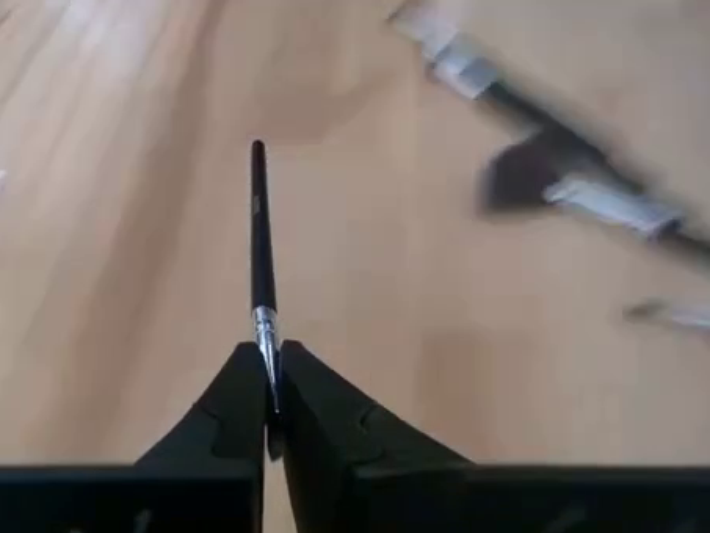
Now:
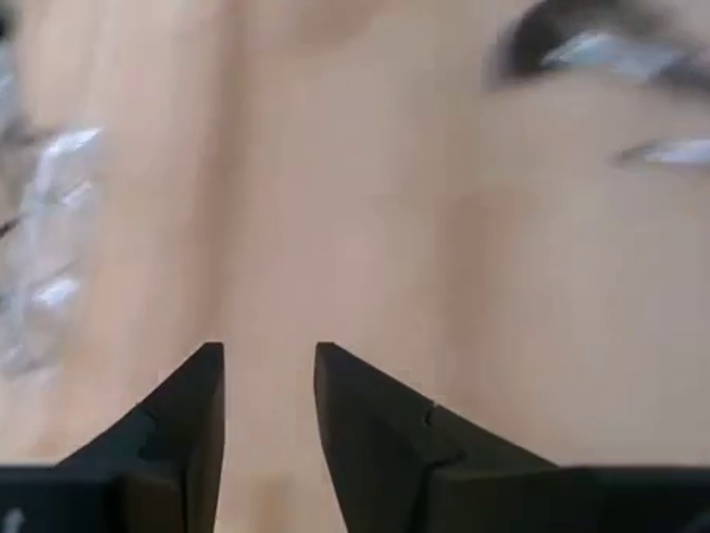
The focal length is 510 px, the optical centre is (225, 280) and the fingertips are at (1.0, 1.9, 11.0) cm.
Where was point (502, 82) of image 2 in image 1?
[487, 211]
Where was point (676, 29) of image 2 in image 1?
[667, 189]
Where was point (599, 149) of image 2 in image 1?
[598, 302]
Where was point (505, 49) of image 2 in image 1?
[491, 179]
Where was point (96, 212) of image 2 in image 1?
out of view
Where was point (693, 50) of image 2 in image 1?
[689, 215]
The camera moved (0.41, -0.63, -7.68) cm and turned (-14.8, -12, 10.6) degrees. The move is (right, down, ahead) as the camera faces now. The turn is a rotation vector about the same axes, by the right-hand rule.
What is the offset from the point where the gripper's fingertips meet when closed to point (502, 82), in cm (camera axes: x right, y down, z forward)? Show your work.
In image 1: (487, 211)
Lens distortion: small
With the camera's turn undone = (487, 211) rotated by (14.8, 12, -10.6) degrees = (639, -27)
Shift in x = 639 − 502 = 137 px
Pixels from centre = 639 − 225 = 414 px
Depth = (focal length × move right − pixels from centre × move ahead) ÷ shift = (510 × 0.41 − 414 × (-7.68)) ÷ 137 = (209.1 − (-3179.52)) ÷ 137 = 3388.62 ÷ 137 = 24.7 cm
Right of the camera ≈ 13.6 cm
Down from the camera ≈ -9.7 cm
Offset = (right, down, depth) − fingertips = (13.6, -9.7, 24.7) − (1.0, 1.9, 11.0) = (12.6, -11.6, 13.7) cm
If I closed now, would that point be between the fingertips? no
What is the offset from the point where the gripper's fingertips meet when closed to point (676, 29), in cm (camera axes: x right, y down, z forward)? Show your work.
In image 1: (667, 189)
Lens distortion: small
With the camera's turn undone = (667, 189) rotated by (14.8, 12, -10.6) degrees = (931, -135)
Shift in x = 931 − 676 = 255 px
Pixels from centre = 931 − 225 = 706 px
Depth = (focal length × move right − pixels from centre × move ahead) ÷ shift = (510 × 0.41 − 706 × (-7.68)) ÷ 255 = (209.1 − (-5422.08)) ÷ 255 = 5631.18 ÷ 255 = 22.1 cm
Right of the camera ≈ 19.8 cm
Down from the camera ≈ -11.0 cm
Offset = (right, down, depth) − fingertips = (19.8, -11.0, 22.1) − (1.0, 1.9, 11.0) = (18.8, -12.9, 11.1) cm
If I closed now, would that point be between the fingertips? no
